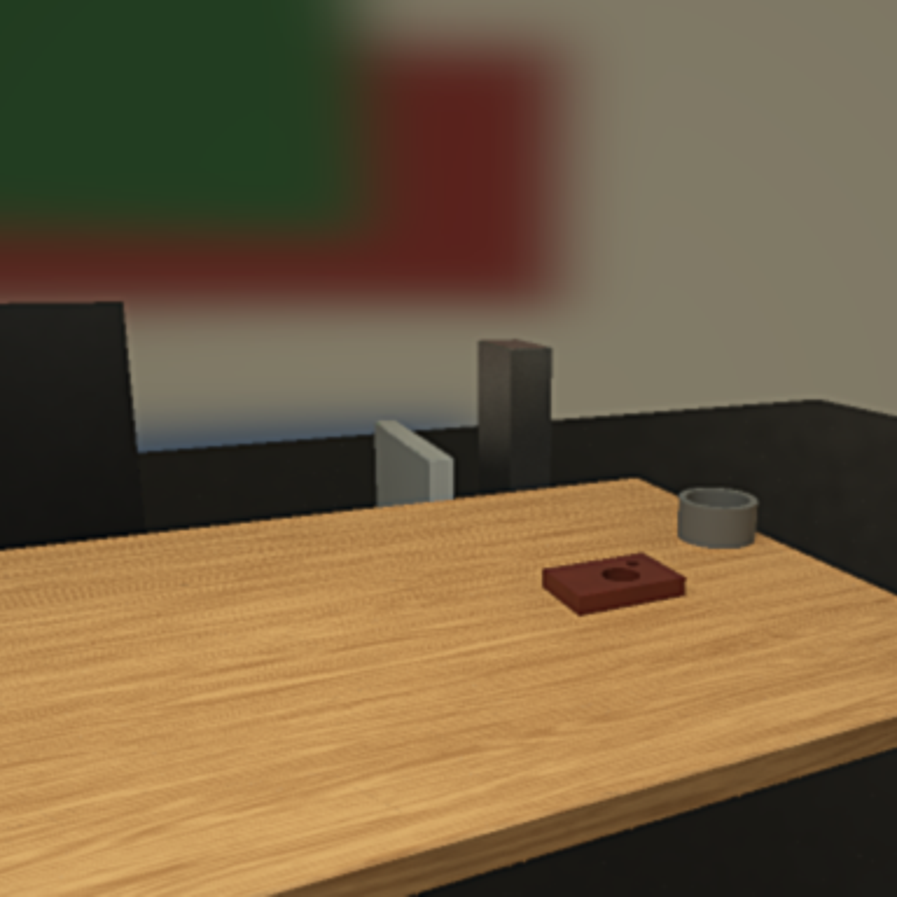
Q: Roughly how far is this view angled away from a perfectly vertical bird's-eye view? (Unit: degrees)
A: 77 deg.
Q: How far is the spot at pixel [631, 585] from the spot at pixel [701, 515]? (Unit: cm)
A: 19.8 cm.
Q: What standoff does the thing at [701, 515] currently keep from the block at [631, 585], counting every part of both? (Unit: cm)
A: 10.8 cm.
